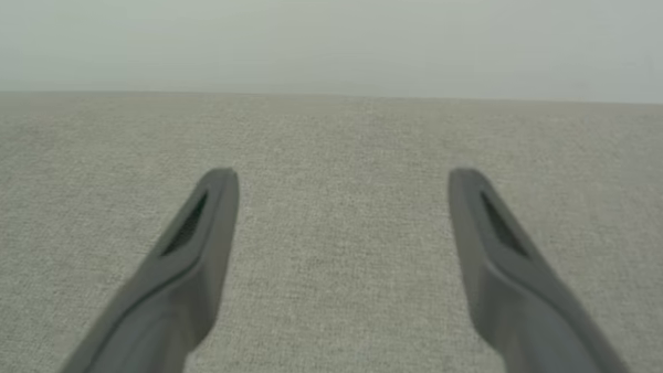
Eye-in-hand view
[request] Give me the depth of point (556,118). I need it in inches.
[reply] About 18.0 in.
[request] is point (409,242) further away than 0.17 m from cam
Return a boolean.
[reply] True
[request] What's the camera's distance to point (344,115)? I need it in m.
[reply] About 0.477 m.
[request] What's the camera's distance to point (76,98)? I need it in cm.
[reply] About 55.4 cm.
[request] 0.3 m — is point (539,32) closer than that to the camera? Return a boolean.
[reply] False
